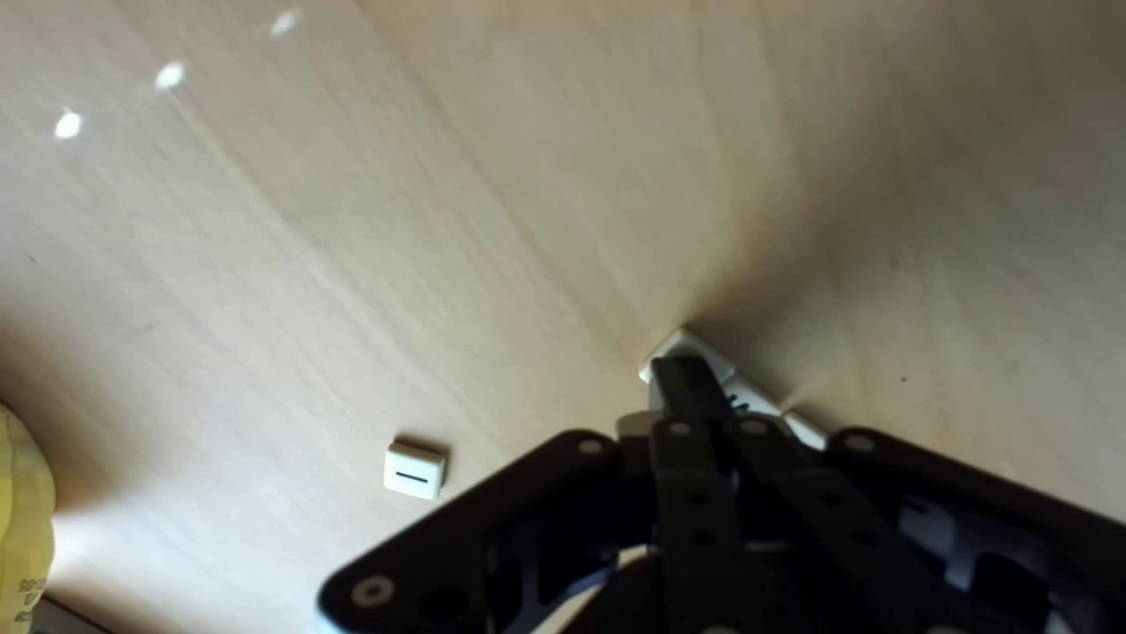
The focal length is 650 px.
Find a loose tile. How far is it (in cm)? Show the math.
Location: (413, 470)
Edges: (385, 462), (443, 480)
Span in pixels = sqrt((443 - 385)**2 + (480 - 462)**2) = 61 px
True span ~ 1.9 cm
Distance from the camera = focal length * true span / span in pixels = 650 * 1.9 / 61 = 20.2 cm
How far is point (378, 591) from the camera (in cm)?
8.5
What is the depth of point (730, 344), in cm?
16.8
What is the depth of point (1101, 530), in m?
0.097
